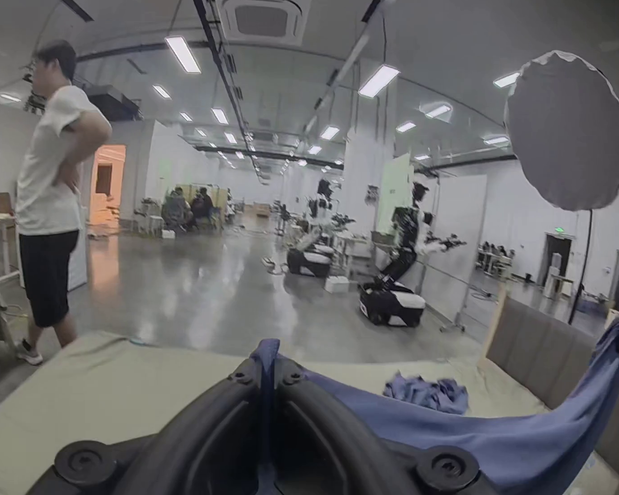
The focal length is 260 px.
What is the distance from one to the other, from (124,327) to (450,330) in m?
3.314

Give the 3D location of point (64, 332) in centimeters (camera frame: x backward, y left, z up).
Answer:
(-74.2, 109.5, -39.5)

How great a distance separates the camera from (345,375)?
909 millimetres

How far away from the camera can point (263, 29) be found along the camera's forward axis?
2383 mm

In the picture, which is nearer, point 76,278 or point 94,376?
point 94,376

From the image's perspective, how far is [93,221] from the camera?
204.11 inches

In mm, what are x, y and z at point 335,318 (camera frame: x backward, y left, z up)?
(-2598, -283, -741)

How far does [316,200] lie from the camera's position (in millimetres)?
3976

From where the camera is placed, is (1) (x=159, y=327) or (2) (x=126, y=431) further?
(1) (x=159, y=327)

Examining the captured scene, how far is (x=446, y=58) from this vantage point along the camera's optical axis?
14.039 ft

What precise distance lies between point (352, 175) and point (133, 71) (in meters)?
6.658

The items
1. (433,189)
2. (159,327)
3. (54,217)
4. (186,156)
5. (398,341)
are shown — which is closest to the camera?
(54,217)

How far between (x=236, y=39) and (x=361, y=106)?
4053 millimetres

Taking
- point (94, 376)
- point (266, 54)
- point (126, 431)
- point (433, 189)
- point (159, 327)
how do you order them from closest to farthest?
point (126, 431) < point (94, 376) < point (159, 327) < point (433, 189) < point (266, 54)

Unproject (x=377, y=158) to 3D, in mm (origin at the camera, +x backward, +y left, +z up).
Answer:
(-6007, -1725, 2186)

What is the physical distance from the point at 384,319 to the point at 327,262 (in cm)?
166.6

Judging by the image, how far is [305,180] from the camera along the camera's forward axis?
7152mm

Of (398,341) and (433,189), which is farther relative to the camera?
(433,189)

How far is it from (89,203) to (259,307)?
20.295 feet

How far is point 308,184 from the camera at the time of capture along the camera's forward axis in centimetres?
719.4

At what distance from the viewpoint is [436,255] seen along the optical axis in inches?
127.80

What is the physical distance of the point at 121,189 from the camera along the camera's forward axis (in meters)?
5.417

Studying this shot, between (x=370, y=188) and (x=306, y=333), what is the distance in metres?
4.712
